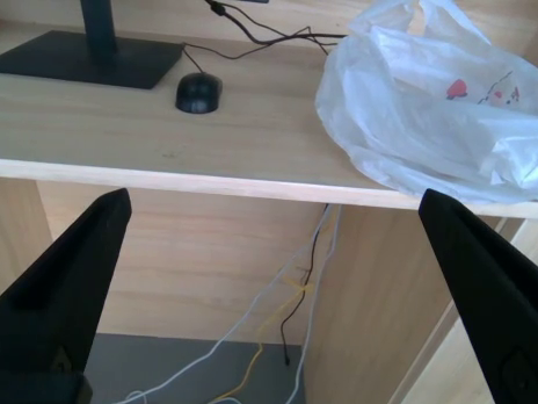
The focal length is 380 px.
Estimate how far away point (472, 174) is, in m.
0.285
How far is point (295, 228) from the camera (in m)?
0.990
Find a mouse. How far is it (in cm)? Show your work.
Pixel: (200, 86)
Endpoints: (177, 89), (219, 97)
Apparent size = sqrt((219 - 177)^2 + (97 - 89)^2) = 43 px
Physical size: about 5.2 cm
Depth = focal length * physical size / apparent size = 380 * 5.2 / 43 = 46.0 cm
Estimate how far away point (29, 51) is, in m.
0.563
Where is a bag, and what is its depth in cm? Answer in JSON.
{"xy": [450, 120], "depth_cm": 27.8}
